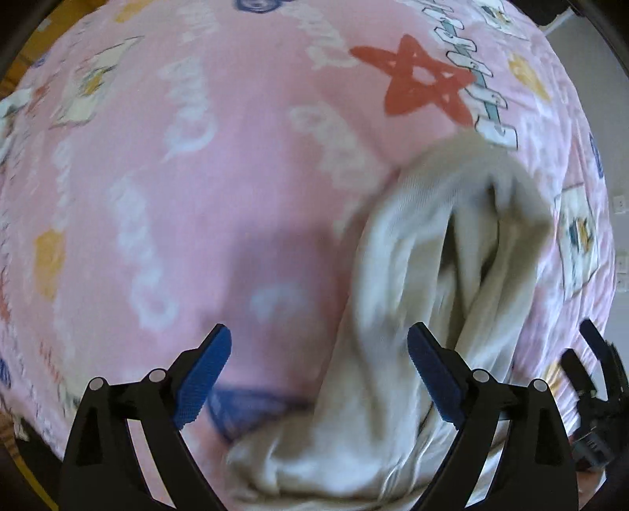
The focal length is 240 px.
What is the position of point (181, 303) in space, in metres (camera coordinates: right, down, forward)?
(-0.114, 0.036, 0.186)

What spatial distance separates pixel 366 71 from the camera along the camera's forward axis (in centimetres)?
19.5

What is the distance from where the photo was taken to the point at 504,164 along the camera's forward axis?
0.452 feet

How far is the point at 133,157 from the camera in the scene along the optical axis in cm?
18.2

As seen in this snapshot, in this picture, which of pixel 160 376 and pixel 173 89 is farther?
pixel 173 89

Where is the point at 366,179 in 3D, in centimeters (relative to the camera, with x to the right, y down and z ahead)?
(4.6, -7.2, 19.8)

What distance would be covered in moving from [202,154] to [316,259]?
5.50 inches

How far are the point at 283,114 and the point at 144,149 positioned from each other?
0.146 meters

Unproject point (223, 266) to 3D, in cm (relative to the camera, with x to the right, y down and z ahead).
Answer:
(-7.3, 0.3, 18.9)

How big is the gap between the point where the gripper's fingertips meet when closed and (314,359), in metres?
0.080

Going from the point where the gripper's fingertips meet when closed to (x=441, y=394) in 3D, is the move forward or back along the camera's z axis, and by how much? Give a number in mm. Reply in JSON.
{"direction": "back", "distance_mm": 59}

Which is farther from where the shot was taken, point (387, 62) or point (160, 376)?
point (387, 62)

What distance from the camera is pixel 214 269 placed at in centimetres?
18.9

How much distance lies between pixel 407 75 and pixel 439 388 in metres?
0.292

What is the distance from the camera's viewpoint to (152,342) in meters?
0.184

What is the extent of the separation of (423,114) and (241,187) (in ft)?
0.647

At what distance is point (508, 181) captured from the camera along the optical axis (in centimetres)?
14.1

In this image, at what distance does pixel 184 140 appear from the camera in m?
0.186

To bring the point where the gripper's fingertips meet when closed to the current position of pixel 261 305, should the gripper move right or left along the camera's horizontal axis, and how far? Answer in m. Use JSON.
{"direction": "left", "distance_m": 0.042}

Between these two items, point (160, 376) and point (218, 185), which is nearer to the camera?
point (160, 376)

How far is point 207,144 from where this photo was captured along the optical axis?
0.617ft

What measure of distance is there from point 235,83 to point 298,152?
110mm

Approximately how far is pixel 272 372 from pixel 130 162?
0.822 feet

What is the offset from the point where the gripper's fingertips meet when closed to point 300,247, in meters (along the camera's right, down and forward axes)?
(-0.010, -0.047, 0.063)

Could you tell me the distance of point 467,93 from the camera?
0.202 m
